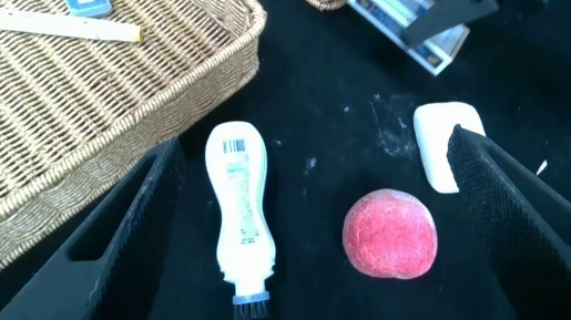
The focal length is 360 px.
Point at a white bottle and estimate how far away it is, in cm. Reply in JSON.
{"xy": [235, 152], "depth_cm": 27.7}
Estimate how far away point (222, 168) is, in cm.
27.4
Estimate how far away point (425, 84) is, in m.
0.373
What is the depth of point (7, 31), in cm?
31.5
